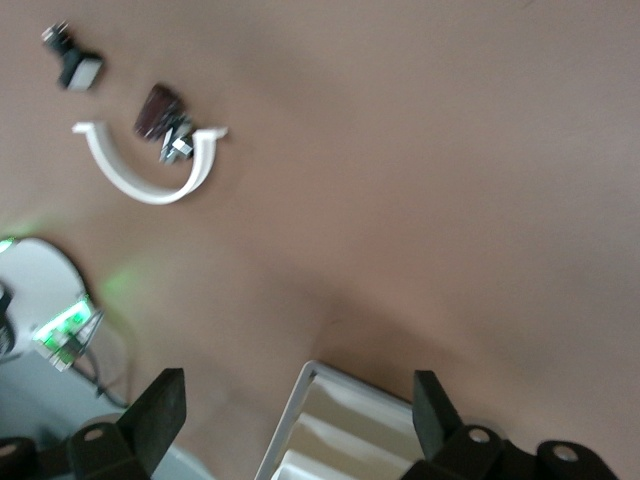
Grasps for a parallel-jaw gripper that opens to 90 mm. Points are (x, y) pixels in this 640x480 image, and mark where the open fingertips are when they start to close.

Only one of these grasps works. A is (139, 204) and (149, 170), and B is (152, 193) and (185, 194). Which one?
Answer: A

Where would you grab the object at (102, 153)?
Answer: [[161, 182], [166, 206]]

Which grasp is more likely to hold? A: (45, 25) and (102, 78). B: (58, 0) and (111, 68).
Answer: A

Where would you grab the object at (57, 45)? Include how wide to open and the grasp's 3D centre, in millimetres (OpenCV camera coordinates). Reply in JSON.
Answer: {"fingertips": [[72, 26], [89, 99]], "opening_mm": 75, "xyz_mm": [-276, -205, 438]}

